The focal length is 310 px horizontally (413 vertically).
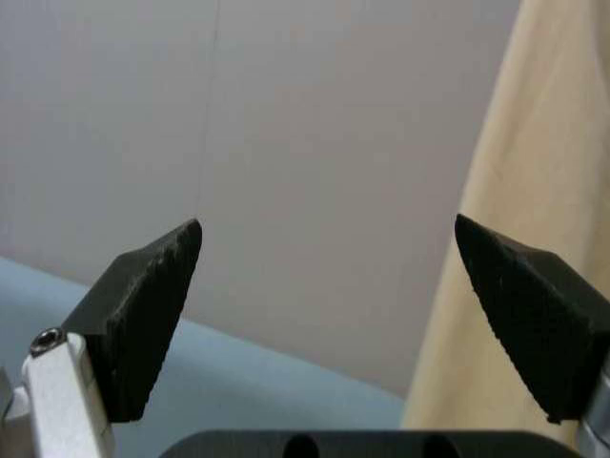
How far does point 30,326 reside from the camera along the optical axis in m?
0.740
